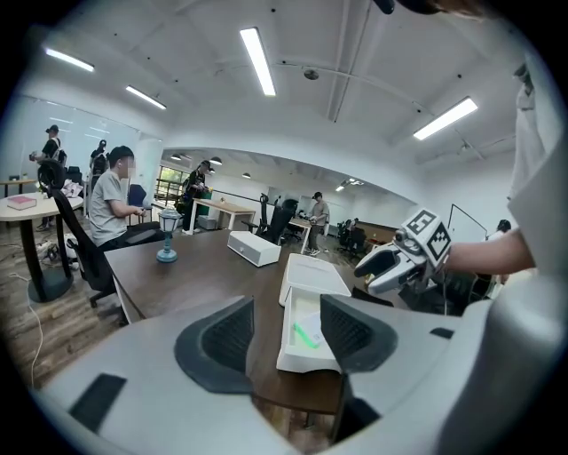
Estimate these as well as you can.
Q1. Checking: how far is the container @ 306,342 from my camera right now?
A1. 235 mm

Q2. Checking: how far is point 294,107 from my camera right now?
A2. 2636 mm

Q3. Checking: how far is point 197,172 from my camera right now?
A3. 2368 mm

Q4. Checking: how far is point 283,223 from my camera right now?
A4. 1796 mm

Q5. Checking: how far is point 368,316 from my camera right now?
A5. 62 mm

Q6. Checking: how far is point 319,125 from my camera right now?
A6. 2647 mm

